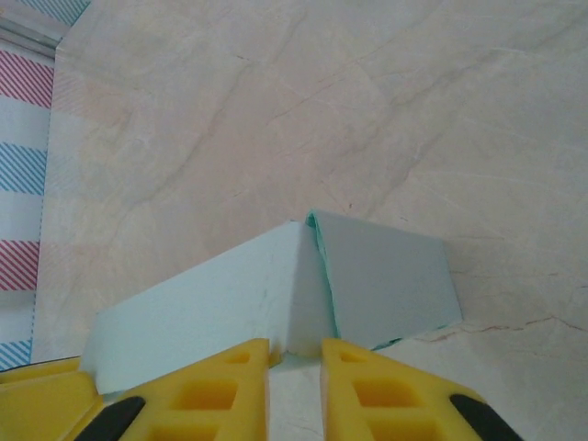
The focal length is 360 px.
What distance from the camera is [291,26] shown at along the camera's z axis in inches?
10.27

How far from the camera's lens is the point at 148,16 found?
0.419m

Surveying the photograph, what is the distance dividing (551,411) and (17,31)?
90.0cm

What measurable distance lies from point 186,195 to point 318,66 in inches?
6.42

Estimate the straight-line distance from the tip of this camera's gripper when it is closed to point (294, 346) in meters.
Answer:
0.003

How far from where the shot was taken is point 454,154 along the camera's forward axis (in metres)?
0.177

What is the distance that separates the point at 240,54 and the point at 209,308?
241 millimetres

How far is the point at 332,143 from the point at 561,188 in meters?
0.122

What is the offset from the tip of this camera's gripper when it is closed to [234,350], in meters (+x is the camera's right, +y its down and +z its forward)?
(-0.014, -0.006, -0.011)

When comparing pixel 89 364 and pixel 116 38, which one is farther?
pixel 116 38

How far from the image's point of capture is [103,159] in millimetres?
464

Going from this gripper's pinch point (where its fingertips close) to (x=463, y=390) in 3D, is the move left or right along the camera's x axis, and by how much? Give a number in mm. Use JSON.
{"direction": "right", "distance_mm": 30}

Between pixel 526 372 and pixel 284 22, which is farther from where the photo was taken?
pixel 284 22

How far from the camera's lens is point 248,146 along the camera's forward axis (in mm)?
279

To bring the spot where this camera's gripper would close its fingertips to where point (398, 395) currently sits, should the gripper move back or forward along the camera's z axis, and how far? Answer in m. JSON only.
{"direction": "back", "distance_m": 0.021}

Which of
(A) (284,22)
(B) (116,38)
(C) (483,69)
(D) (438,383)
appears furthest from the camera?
(B) (116,38)

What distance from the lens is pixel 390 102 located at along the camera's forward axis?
20.2 cm

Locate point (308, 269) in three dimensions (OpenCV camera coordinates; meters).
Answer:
(0.005, 0.014, 0.105)

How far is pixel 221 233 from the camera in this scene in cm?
28.9

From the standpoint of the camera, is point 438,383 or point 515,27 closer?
point 438,383

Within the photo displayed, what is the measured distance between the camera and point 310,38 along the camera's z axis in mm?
247

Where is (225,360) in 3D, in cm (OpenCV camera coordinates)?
(-1.4, 3.0, 7.8)

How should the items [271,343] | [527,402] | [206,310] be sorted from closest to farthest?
[271,343] < [206,310] < [527,402]

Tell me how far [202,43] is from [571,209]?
31.8 cm

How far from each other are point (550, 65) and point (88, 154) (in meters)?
0.525

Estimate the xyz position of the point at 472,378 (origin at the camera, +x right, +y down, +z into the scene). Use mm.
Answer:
(82, 70, 161)

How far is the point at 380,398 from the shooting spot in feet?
0.237
